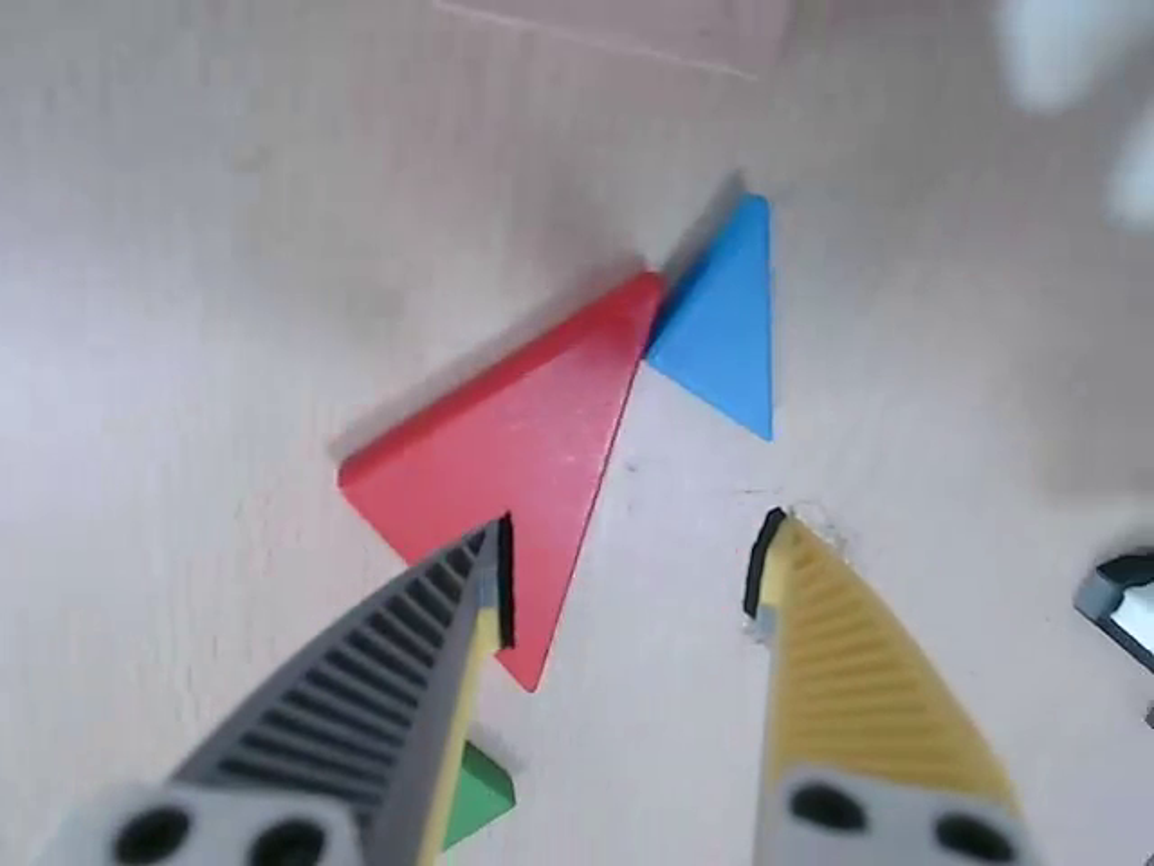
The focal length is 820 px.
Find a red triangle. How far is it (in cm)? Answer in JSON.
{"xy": [514, 451], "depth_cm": 15.6}
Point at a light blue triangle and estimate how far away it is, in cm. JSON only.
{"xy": [723, 325], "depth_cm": 15.3}
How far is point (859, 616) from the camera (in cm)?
10.8
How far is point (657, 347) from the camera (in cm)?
15.2
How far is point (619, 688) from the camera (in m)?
0.197
